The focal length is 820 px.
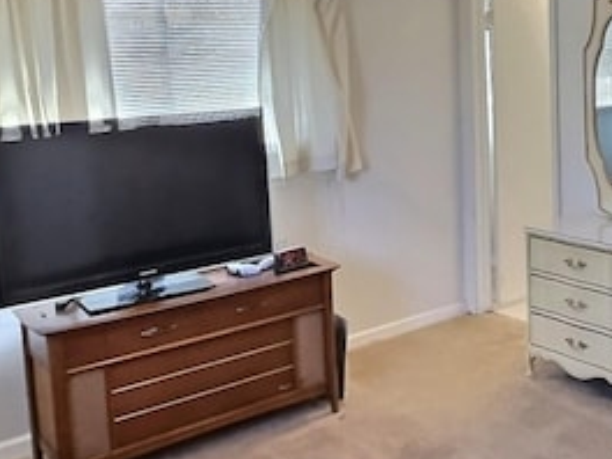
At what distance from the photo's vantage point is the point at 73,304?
11.2 ft

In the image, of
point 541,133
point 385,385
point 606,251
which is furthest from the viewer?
point 541,133

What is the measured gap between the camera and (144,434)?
11.2 feet

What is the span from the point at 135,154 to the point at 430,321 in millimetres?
2125

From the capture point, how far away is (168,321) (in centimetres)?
337

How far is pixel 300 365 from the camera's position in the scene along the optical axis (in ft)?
12.2

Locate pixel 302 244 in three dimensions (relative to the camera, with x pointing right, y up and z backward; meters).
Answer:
(0.00, -0.07, -4.24)

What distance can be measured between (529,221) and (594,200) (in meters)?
0.90

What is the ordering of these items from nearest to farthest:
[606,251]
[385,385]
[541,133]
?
[606,251]
[385,385]
[541,133]

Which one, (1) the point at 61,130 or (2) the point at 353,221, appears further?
(2) the point at 353,221

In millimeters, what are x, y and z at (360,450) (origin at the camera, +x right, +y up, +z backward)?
(234, -884, -3420)

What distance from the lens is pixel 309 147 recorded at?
4.11 meters

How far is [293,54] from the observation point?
13.1ft

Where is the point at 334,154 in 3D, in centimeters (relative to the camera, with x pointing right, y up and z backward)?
(15, 38, -418)

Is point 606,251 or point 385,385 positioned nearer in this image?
point 606,251

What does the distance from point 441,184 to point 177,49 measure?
1718mm

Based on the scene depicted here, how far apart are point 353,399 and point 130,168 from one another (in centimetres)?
146

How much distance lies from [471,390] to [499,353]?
0.48m

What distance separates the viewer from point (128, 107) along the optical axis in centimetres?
366

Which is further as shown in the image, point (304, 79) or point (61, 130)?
point (304, 79)

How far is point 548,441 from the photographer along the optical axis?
3324 millimetres

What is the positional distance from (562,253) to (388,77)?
4.55 feet

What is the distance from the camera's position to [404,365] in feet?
13.9
